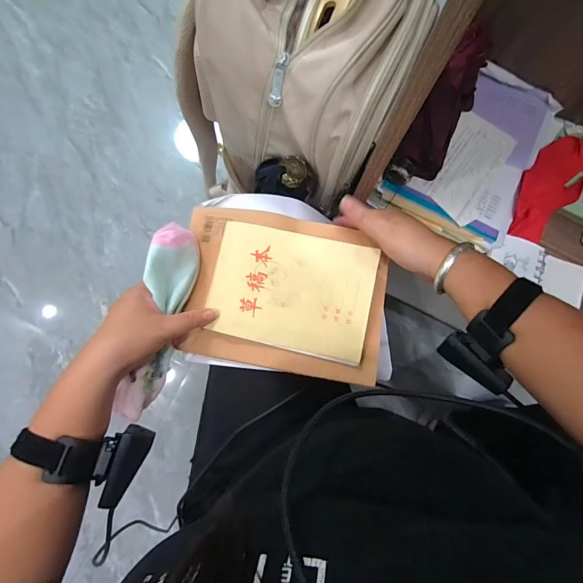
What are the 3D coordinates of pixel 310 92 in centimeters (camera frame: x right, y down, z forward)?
(1.9, -19.6, 34.2)

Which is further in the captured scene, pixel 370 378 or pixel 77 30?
pixel 77 30

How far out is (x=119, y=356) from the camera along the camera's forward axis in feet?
1.09

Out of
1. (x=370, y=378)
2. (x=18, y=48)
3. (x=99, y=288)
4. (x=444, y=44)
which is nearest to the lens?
(x=444, y=44)

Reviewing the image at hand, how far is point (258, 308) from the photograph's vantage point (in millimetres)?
397

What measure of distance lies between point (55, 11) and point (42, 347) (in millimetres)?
1003

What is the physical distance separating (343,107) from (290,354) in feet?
0.87

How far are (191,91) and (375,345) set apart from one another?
1.266 feet

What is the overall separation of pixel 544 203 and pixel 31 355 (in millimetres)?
1154

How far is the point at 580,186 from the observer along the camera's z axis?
551 mm

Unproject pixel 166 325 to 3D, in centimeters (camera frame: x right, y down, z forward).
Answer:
(-13.0, 3.5, 36.1)

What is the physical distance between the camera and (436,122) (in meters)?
0.47

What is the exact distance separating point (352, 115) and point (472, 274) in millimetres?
199

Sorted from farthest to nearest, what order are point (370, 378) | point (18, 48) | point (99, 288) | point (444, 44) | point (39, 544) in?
point (18, 48) > point (99, 288) > point (370, 378) > point (39, 544) > point (444, 44)

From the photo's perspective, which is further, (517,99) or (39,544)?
(517,99)

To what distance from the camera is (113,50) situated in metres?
1.05

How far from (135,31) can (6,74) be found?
398 mm

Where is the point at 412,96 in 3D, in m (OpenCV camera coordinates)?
(0.091, -0.147, 0.262)

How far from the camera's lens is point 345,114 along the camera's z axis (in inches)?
13.99

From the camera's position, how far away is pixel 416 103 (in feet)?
0.87

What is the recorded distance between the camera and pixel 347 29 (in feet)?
1.07

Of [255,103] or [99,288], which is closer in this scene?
[255,103]

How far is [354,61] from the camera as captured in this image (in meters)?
0.33
